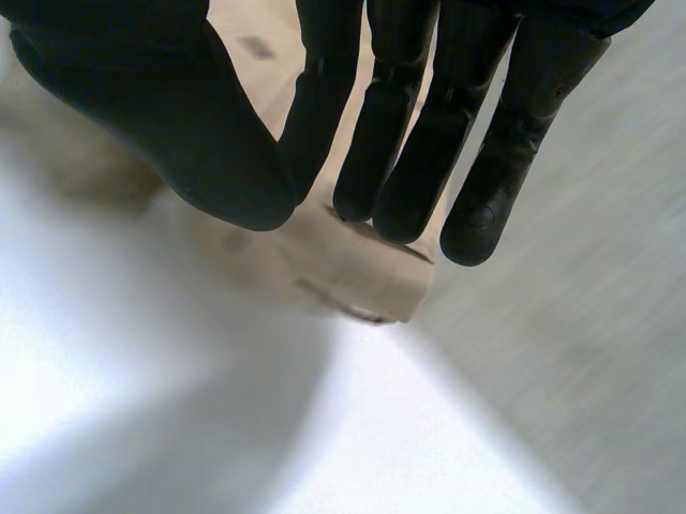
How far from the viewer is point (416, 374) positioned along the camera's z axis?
1.981 ft

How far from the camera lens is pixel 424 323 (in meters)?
0.625

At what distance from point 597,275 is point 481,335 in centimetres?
16.6

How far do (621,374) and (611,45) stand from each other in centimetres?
41.2

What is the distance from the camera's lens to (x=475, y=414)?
59.7 cm

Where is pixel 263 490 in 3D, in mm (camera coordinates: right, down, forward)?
(-65, 202, 357)

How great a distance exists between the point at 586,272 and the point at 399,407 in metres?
0.295

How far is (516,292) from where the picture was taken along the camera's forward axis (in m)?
0.573

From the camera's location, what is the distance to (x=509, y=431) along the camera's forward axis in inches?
22.82

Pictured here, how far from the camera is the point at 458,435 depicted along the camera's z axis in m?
0.556

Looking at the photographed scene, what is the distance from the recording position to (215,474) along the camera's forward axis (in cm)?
34.3

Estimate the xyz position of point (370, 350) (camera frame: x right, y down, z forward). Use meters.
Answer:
(0.042, 0.130, 0.567)

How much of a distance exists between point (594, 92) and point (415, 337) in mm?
404

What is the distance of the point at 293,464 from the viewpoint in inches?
15.24

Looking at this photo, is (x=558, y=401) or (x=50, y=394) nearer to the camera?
(x=50, y=394)

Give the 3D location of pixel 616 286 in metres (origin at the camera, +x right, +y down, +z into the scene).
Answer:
(0.348, 0.041, 0.524)

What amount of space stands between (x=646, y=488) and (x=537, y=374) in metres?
0.178

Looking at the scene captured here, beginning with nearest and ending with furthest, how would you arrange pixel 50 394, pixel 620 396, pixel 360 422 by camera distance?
pixel 50 394 < pixel 360 422 < pixel 620 396

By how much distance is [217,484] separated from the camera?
0.339m

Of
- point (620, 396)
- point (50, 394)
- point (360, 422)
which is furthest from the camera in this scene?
point (620, 396)

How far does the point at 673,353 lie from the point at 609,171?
23.3cm

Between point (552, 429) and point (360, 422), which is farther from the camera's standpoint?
point (552, 429)
